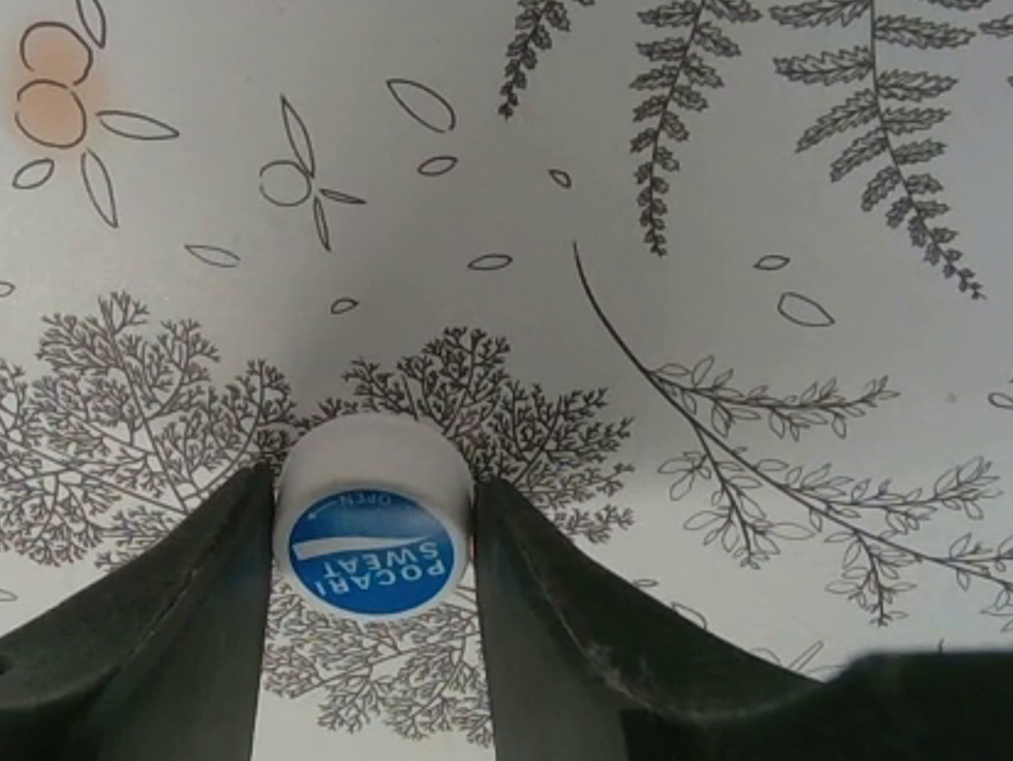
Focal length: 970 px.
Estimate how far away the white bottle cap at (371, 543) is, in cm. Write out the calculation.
True span ≈ 3.1 cm
Opposite edges: (368, 620), (376, 416)
Apparent span = √((376 − 368)² + (620 − 416)²) = 204 px
Depth = focal length × true span / apparent span = 970 × 3.1 / 204 = 14.7 cm
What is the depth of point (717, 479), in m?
0.148
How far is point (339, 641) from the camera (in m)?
0.173
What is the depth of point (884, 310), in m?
0.131
